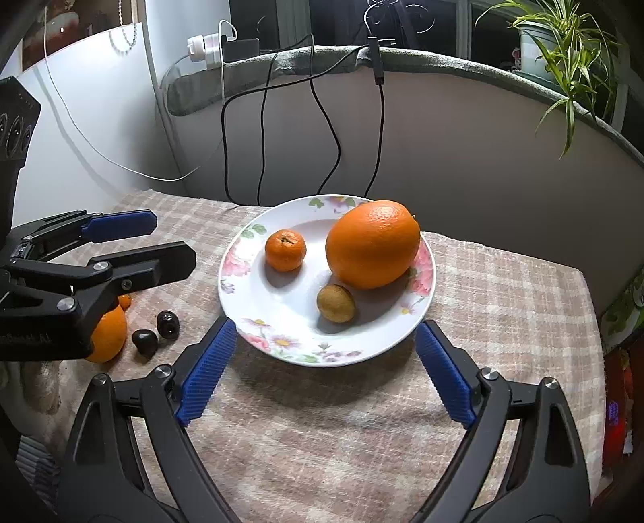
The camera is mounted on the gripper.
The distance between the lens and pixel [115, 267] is 0.074 m.
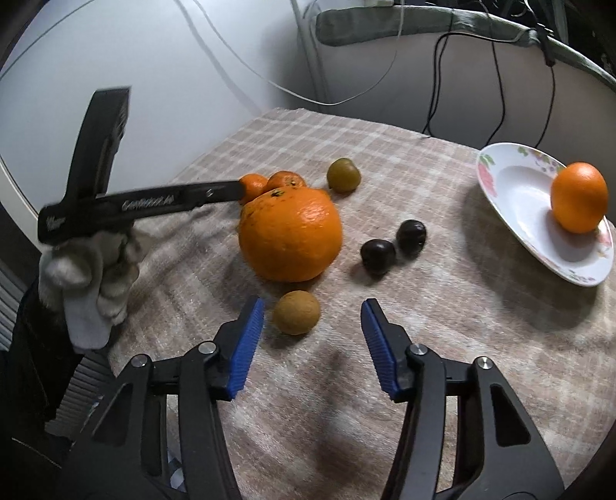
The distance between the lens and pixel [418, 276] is 0.154 m.
